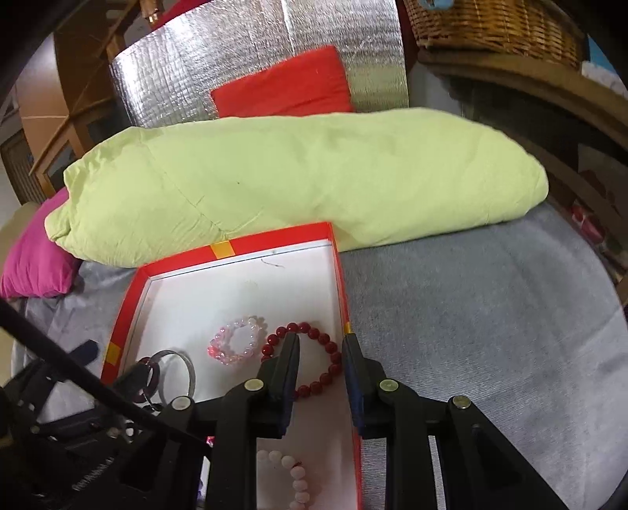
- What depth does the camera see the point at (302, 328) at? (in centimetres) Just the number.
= 19
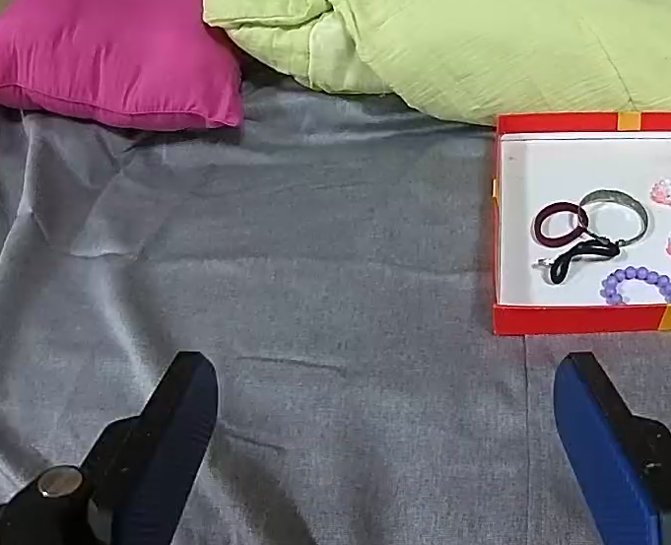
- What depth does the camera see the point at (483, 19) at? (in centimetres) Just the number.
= 56
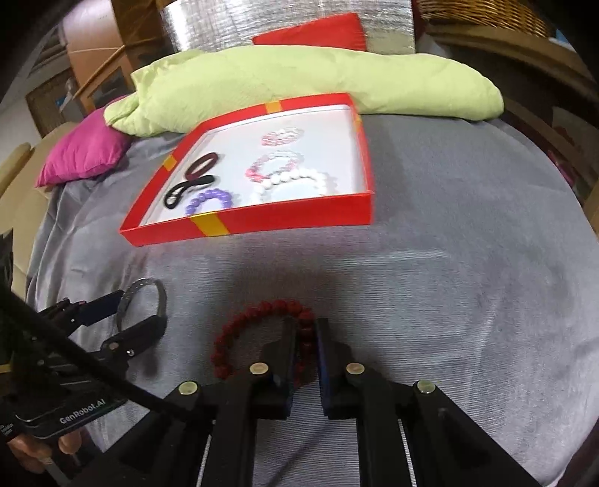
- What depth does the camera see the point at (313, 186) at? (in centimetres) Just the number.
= 20
